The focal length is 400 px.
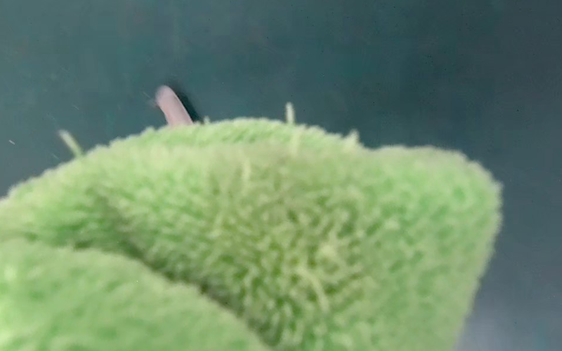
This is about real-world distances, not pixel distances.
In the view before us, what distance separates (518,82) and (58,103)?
21.8cm

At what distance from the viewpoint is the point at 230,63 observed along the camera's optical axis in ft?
0.64

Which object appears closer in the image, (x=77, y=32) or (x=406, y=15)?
(x=406, y=15)

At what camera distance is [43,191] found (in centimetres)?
6.4

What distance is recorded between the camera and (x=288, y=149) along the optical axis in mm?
72

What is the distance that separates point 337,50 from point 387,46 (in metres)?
0.02

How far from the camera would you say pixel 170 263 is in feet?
0.21

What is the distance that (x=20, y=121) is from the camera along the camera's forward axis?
215 mm

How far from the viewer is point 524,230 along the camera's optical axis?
7.07 inches

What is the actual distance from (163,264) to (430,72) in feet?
0.50

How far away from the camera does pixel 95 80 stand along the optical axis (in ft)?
0.67

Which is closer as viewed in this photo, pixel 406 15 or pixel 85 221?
pixel 85 221

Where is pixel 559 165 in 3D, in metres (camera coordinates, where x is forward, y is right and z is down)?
(0.176, 0.107, -0.002)

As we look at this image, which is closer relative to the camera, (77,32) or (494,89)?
(494,89)

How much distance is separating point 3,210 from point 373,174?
65 mm

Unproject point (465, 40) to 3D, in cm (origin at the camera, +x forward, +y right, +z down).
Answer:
(17.8, 7.2, -4.9)

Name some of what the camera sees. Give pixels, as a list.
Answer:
- rag [197, 323]

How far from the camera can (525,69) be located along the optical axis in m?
0.18
